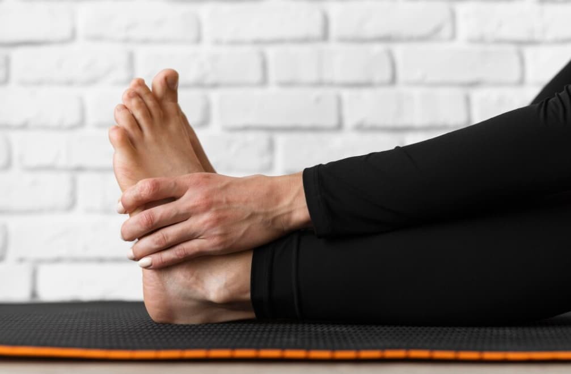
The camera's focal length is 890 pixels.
the sleeve cuff depth estimate	32.1 inches
